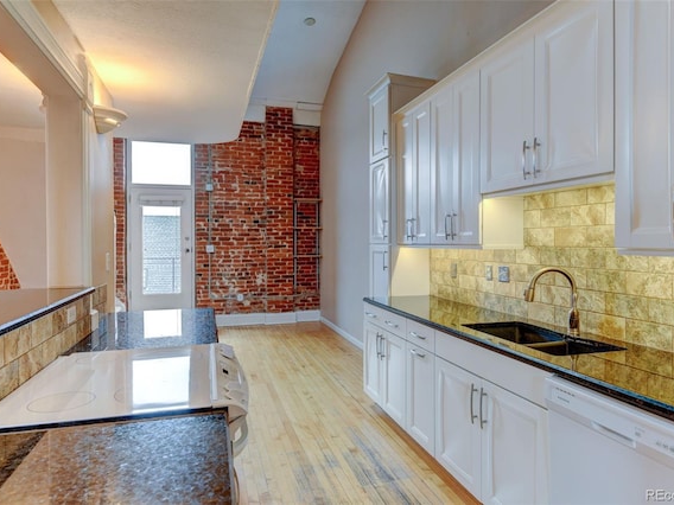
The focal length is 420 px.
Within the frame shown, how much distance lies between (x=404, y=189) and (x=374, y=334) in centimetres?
121

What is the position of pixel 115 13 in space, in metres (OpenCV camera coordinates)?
(-1.16, -1.26, 2.24)

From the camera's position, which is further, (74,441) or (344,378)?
(344,378)

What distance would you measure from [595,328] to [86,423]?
7.18ft

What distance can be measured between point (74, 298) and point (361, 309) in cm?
385

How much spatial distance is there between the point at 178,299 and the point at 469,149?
5.64m

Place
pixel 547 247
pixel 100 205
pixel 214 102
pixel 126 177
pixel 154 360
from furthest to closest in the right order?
pixel 126 177 > pixel 214 102 > pixel 100 205 > pixel 547 247 > pixel 154 360

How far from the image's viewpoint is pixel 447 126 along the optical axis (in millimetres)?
2814

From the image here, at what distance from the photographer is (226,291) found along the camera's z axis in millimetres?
7105

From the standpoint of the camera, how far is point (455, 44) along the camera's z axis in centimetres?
352

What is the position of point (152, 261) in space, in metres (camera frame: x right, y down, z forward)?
(-2.95, 0.14, 6.81)

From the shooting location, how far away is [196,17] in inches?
91.7

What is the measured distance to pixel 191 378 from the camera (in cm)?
149

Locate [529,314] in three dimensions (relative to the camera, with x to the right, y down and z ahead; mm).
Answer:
(1178, 380, 2569)

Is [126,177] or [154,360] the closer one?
[154,360]

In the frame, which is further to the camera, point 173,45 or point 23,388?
point 173,45

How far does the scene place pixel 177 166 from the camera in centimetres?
692

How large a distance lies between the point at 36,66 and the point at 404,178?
8.08ft

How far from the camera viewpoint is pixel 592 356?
1.73 metres

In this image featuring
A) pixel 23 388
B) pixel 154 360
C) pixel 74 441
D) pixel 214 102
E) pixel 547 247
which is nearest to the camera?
pixel 74 441

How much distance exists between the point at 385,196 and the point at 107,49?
224 centimetres

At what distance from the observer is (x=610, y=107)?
1.64 metres

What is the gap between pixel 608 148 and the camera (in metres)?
1.66
